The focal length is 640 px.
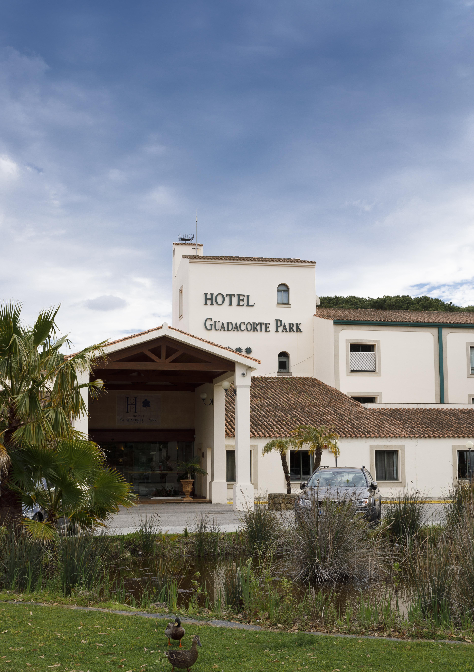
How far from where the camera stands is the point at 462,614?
7366 millimetres

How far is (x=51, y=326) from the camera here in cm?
1178

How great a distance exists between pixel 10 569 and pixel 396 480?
22159mm

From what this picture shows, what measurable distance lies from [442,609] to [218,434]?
17.4 meters

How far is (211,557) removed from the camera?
13.1 meters

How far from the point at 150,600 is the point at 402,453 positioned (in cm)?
2196

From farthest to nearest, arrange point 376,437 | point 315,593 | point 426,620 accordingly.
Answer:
1. point 376,437
2. point 315,593
3. point 426,620

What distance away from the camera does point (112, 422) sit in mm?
28427

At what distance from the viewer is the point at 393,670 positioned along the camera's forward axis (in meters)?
5.76

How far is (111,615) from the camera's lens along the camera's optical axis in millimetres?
7756

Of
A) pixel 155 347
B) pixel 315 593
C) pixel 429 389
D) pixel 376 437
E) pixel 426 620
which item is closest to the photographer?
pixel 426 620

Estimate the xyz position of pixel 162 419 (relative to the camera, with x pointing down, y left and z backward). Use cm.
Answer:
(377, 336, -2911)

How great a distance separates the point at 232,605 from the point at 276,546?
2438mm

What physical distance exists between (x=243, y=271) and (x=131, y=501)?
976 inches

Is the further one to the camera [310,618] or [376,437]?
[376,437]

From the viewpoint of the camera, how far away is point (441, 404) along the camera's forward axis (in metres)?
32.5

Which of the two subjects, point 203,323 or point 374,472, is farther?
point 203,323

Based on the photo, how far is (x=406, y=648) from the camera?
636 cm

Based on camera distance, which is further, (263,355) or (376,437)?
(263,355)

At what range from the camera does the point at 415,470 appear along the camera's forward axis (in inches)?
1133

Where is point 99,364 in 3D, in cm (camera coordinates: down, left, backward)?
(91, 446, -2087)

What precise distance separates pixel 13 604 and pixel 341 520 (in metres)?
4.76

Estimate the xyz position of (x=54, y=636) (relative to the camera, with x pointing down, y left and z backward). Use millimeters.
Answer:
(3150, 1909, -6797)
